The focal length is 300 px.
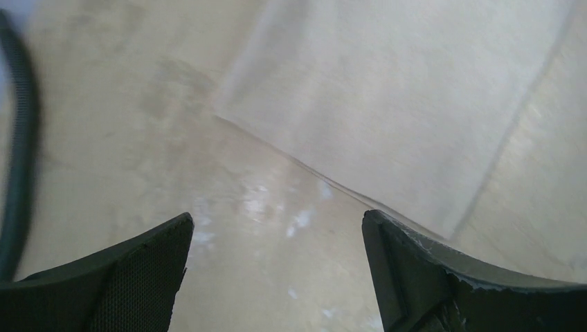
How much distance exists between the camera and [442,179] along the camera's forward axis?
10.45 inches

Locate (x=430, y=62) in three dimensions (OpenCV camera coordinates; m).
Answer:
(0.122, -0.098, 0.272)

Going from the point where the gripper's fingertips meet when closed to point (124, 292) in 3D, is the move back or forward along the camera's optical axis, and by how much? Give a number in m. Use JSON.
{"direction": "back", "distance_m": 0.059}

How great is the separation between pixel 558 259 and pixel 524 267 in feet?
0.083

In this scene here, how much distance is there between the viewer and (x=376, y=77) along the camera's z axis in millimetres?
283

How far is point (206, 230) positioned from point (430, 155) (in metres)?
0.238

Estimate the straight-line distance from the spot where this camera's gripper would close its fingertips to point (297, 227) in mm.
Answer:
152

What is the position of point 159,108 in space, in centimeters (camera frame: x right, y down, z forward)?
(-16.0, -7.0, 34.3)

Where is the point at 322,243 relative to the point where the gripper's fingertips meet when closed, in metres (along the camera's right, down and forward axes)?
(0.031, 0.048, 0.141)

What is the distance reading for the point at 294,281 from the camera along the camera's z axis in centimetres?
29.4

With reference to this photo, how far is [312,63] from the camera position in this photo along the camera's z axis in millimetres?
300

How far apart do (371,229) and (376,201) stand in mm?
134

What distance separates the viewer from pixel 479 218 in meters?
0.257

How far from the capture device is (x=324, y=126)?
0.293 meters

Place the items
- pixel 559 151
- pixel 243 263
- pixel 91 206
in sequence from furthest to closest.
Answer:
1. pixel 91 206
2. pixel 243 263
3. pixel 559 151

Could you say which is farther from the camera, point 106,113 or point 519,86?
point 106,113

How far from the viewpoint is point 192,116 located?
0.332m

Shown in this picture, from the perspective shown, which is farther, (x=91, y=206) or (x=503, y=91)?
(x=91, y=206)

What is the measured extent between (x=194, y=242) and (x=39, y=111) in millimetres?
271

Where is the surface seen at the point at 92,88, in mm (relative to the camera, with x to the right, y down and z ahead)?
(-257, -100, 368)

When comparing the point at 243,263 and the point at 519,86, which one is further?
the point at 243,263

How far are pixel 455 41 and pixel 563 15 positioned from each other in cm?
8.3

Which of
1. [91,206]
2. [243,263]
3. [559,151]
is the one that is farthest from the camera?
[91,206]

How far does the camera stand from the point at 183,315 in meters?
0.322

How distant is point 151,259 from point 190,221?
0.040 metres

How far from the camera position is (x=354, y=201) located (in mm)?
284

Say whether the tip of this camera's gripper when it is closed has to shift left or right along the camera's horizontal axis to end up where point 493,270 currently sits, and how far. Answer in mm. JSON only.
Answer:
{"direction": "right", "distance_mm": 64}
